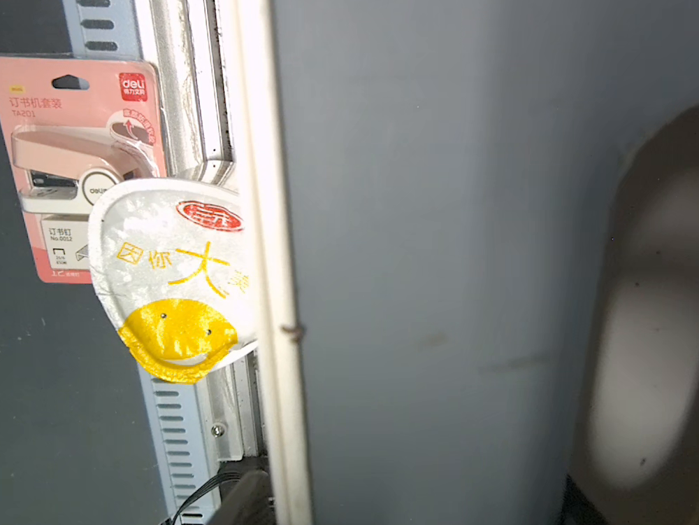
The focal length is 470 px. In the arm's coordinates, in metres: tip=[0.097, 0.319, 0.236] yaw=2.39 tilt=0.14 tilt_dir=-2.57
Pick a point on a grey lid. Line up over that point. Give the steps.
Grey lid: at (448, 171)
Where the gripper would land: (403, 499)
Offset right in the picture ≈ 0.004 m
Offset up in the picture ≈ 0.067 m
Picture right, in the arm's axes = (cos(yaw), sin(yaw)) = (cos(2.39), sin(2.39)) = (-0.731, 0.683)
Picture up, in the arm's axes = (-sin(yaw), cos(yaw)) = (-0.683, -0.731)
Move = offset right × picture right + offset up × picture up = 0.004 × (-0.731, 0.683) + 0.067 × (-0.683, -0.731) = (-0.049, -0.046) m
Target = tip + move = (0.097, 0.319) + (-0.049, -0.046) = (0.048, 0.273) m
Distance to move = √((-0.049)² + (-0.046)²) = 0.067 m
Lined up before the move (within 0.02 m)? 0.067 ≥ 0.02, so no
